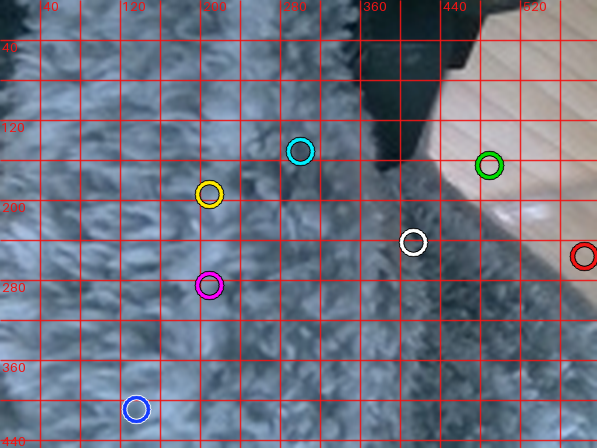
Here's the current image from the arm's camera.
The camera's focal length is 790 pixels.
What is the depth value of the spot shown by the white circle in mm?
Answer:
89 mm
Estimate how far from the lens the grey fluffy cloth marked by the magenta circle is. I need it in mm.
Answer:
70 mm
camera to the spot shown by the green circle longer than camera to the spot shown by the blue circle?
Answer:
yes
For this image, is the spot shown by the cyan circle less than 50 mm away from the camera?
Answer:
no
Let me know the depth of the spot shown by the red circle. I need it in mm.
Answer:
249 mm
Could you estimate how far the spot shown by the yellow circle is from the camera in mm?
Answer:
70 mm
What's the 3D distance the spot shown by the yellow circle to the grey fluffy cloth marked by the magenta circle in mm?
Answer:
8 mm
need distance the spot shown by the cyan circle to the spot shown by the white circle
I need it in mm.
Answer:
22 mm
